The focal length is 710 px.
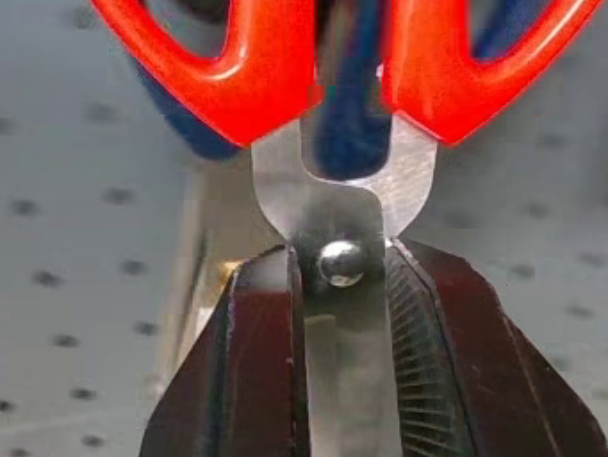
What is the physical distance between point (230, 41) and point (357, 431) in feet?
0.206

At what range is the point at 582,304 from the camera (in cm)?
26.9

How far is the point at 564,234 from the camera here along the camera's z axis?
0.244m

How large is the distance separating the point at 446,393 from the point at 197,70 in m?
0.047

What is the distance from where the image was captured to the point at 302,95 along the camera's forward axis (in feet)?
0.283

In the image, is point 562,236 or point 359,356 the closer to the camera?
point 359,356

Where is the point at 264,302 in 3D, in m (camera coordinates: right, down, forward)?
(-0.005, 0.008, 0.080)

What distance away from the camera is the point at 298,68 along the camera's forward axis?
0.277 ft

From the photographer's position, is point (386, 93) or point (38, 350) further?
point (38, 350)

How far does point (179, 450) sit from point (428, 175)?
49mm

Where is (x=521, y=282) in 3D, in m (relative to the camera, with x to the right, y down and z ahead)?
(0.078, 0.019, 0.255)

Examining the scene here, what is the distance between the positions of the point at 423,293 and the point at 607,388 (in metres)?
0.260

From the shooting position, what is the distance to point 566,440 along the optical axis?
0.066 meters

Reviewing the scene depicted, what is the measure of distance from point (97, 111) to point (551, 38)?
4.96 inches

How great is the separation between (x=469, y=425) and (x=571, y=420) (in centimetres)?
1.0

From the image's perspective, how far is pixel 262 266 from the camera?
88mm

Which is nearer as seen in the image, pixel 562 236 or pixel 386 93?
pixel 386 93

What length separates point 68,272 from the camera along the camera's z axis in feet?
0.693

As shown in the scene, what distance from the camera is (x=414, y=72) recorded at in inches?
3.35

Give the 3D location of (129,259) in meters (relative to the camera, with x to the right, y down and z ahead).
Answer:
(-0.053, 0.009, 0.212)

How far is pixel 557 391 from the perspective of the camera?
7.1cm
